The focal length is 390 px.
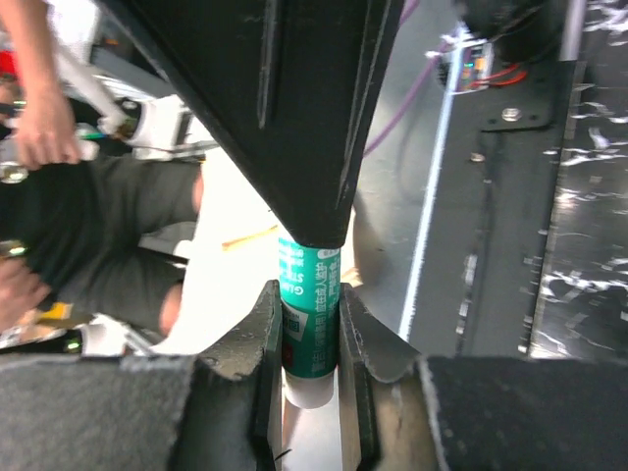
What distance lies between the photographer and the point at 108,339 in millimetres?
816

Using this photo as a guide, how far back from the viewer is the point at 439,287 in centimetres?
42.2

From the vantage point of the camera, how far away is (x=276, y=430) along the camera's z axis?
7.0 centimetres

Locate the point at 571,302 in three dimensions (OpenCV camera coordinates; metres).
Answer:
(0.228, 0.057, 0.342)

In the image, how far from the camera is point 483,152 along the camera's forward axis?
0.418 meters

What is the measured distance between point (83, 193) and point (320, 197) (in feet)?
3.110

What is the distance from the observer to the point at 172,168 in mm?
848

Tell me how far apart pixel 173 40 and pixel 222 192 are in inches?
22.40

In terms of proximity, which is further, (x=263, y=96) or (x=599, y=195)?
(x=599, y=195)

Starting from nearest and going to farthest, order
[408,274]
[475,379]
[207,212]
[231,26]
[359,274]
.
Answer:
[475,379] < [231,26] < [408,274] < [359,274] < [207,212]

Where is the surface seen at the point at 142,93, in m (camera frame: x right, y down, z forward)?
(-0.878, -0.732, 1.911)

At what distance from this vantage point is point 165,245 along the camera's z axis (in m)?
0.943

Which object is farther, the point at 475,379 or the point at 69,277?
the point at 69,277

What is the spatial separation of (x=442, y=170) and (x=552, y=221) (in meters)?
0.130

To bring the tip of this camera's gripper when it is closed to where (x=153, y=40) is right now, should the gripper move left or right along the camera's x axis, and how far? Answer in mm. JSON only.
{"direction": "left", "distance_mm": 30}

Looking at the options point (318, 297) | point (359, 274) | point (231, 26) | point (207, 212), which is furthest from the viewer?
point (207, 212)

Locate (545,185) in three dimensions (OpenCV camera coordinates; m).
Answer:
(0.223, -0.053, 0.374)

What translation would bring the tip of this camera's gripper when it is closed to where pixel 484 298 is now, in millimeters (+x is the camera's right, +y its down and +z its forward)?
(171, 41, 241)

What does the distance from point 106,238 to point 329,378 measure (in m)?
0.905

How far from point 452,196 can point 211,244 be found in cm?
40.1

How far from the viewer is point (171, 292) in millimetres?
838

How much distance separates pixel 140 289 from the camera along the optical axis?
850 mm

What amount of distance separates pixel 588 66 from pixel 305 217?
41.5 centimetres

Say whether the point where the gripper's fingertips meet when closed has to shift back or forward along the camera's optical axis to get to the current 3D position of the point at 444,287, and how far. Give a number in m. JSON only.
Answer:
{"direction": "forward", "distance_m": 0.268}

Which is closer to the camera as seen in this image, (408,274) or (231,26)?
(231,26)

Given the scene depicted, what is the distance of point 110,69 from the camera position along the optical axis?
178.2cm

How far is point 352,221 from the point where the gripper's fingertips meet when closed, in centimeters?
34.4
